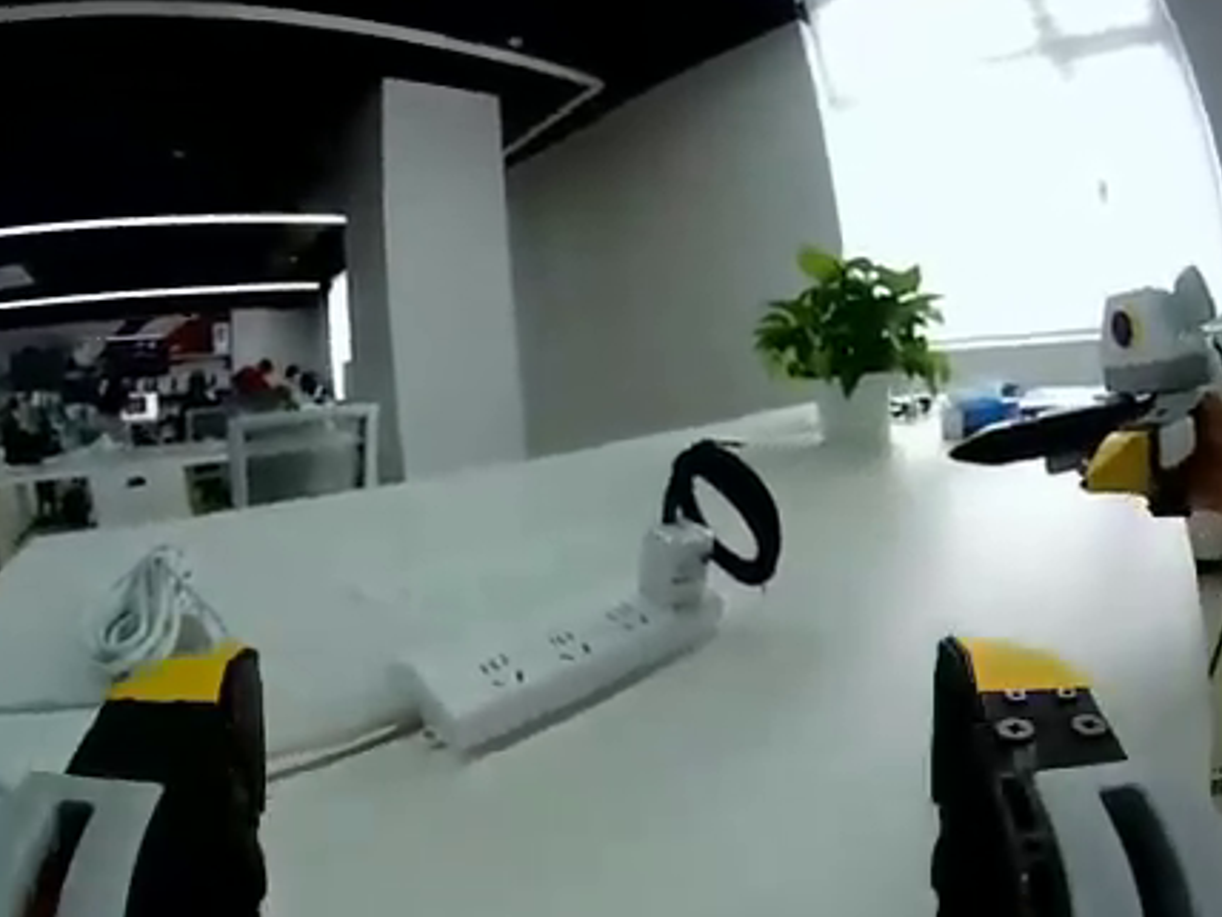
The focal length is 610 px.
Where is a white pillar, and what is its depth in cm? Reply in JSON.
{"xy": [426, 275], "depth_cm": 290.6}
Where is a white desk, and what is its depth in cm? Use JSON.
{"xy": [786, 827], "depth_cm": 17.4}
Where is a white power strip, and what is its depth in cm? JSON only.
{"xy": [552, 664], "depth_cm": 30.5}
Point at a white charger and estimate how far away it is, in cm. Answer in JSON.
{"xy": [672, 569], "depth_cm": 35.9}
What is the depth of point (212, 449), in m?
2.227
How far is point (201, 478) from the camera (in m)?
2.070
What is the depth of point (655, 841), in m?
0.180
